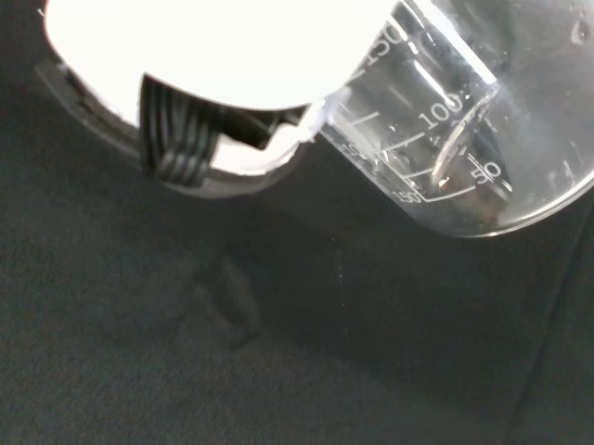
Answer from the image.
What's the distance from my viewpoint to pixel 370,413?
32.2 cm.
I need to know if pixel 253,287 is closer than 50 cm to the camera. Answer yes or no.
Yes.
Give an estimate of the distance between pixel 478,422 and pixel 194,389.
18.4 cm.
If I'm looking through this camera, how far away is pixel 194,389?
27.8 cm.
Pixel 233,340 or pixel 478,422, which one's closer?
Pixel 233,340.
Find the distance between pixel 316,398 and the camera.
30.6 cm.
